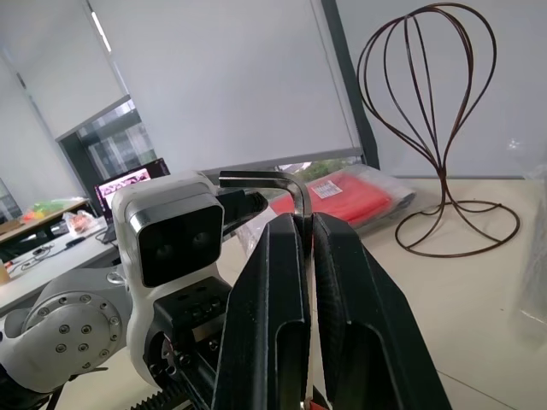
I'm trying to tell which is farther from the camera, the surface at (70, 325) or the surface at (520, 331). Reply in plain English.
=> Looking at the surface at (70, 325) and the surface at (520, 331), the one further back is the surface at (520, 331).
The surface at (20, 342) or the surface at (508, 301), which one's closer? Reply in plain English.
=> Of the surface at (508, 301) and the surface at (20, 342), the one in front from the camera's view is the surface at (20, 342).
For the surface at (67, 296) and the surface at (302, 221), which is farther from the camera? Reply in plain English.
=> Of the surface at (67, 296) and the surface at (302, 221), the one with the larger depth is the surface at (67, 296).
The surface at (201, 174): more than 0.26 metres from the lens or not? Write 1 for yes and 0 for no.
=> 0
